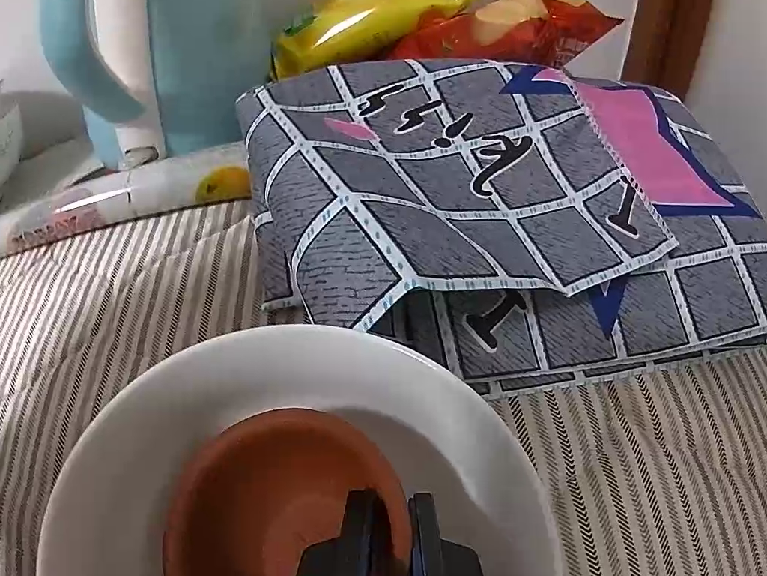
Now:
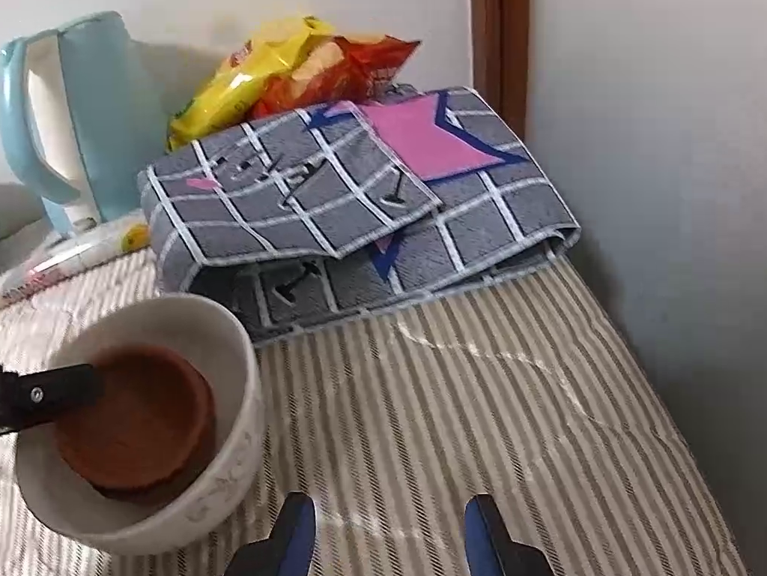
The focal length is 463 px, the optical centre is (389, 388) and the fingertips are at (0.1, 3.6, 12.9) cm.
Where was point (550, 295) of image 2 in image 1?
[761, 388]
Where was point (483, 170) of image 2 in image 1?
[715, 213]
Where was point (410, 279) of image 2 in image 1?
[635, 340]
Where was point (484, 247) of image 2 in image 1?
[724, 321]
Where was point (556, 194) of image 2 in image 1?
out of view
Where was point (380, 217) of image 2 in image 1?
[613, 247]
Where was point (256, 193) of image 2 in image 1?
[435, 162]
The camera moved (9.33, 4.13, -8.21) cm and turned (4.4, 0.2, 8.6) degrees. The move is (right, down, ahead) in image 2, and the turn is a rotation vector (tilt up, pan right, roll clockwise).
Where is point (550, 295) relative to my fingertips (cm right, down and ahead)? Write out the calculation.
Same point in image 1: (761, 388)
Lens distortion: too large to triangulate
Depth by eye ~ 26.5 cm
Right of the camera ~ 9.8 cm
Down from the camera ~ -5.6 cm
From the fingertips = (right, down, depth) - fingertips = (9.8, -5.6, 26.5) - (0.1, 3.6, 12.9) = (9.7, -9.2, 13.6) cm
If I closed now, would that point be between the fingertips? no
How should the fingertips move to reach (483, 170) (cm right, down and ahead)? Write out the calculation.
Same point in image 1: (715, 213)
Lens distortion: too large to triangulate
Depth by eye ~ 27.3 cm
Right of the camera ~ 6.1 cm
Down from the camera ~ -14.2 cm
From the fingertips = (right, down, depth) - fingertips = (6.1, -14.2, 27.3) - (0.1, 3.6, 12.9) = (6.0, -17.8, 14.4) cm
If I closed now, would that point be between the fingertips? no
